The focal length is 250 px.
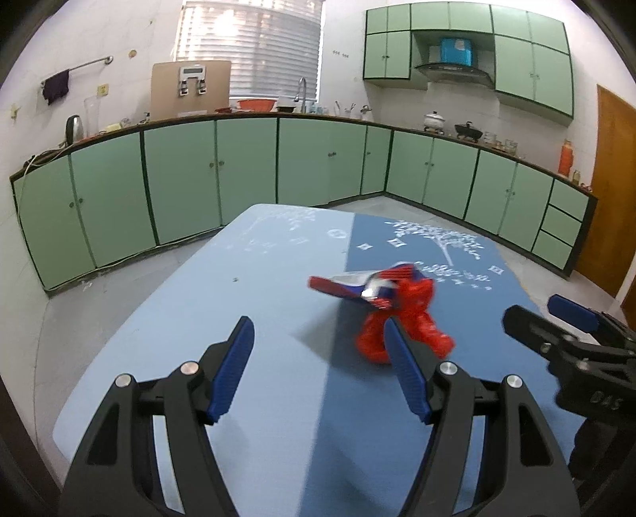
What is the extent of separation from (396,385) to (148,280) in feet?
4.32

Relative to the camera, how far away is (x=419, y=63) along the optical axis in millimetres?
1851

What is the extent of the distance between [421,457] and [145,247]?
1.55 metres

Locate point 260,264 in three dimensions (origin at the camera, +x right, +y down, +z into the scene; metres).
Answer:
(-0.081, 0.005, 0.324)

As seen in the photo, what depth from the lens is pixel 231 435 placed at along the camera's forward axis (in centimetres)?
13.2

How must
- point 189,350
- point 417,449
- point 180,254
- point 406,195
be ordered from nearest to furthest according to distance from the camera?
point 417,449 → point 189,350 → point 180,254 → point 406,195

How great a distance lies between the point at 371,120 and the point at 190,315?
3.13 metres

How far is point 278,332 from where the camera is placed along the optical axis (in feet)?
0.74

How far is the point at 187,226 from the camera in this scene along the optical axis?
1325mm

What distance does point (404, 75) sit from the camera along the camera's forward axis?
1914 millimetres

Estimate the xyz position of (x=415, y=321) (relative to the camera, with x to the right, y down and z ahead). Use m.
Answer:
(0.081, 0.051, 0.192)

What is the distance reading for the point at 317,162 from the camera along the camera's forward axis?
177.6cm

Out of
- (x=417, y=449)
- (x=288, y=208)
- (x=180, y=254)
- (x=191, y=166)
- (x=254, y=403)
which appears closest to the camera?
(x=417, y=449)

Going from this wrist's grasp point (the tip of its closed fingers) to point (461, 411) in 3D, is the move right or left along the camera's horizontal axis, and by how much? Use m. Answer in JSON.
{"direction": "right", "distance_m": 0.041}

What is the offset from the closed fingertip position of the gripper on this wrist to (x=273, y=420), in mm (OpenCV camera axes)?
(-33, 80, 16)

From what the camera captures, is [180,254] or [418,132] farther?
[418,132]

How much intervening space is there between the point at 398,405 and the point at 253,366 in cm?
12.4

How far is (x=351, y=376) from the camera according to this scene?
0.608 ft

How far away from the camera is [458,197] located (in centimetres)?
194.9

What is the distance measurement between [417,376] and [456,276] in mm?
305

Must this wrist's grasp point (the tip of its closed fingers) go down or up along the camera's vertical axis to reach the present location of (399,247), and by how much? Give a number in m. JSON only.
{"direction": "up", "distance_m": 0.057}

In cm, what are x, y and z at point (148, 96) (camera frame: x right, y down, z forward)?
(-120.0, -115.2, 109.3)

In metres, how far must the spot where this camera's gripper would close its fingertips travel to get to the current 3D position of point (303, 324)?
0.11

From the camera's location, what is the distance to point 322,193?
1962 millimetres

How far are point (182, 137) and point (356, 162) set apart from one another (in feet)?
4.91

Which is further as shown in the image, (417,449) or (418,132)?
(418,132)
